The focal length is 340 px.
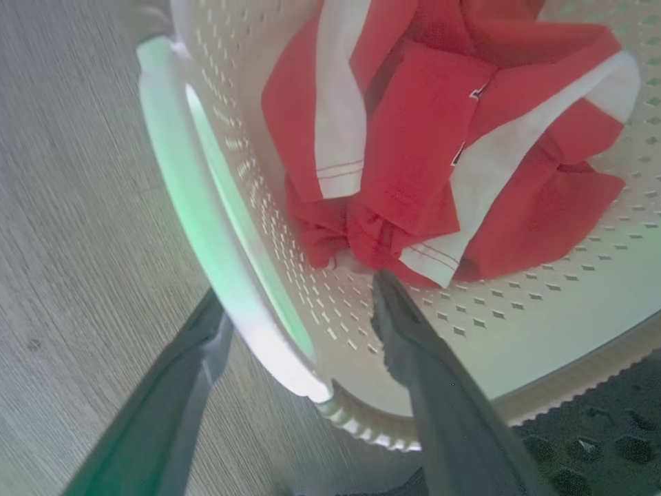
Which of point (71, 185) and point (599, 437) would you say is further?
point (599, 437)

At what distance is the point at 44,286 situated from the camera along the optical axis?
0.737 feet

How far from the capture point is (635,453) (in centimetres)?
27.0

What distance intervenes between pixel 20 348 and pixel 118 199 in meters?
0.139

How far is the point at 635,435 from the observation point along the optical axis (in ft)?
0.922

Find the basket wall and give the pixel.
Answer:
(564, 331)

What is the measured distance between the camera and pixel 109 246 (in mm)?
226

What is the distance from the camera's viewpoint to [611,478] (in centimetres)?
26.1

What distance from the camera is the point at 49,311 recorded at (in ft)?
0.755

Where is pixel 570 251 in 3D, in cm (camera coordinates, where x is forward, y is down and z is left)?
(20.6, 0.2, -14.4)

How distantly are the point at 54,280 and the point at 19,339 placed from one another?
0.057m

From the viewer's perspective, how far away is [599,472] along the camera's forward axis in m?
0.268

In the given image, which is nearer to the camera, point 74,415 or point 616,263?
point 616,263

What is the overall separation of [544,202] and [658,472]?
0.236 meters

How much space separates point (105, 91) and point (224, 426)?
0.901ft

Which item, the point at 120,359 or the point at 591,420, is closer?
the point at 120,359

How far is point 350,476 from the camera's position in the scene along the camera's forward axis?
1.119 feet

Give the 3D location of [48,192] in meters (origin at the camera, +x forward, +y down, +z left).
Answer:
(0.208, -0.036, 0.184)
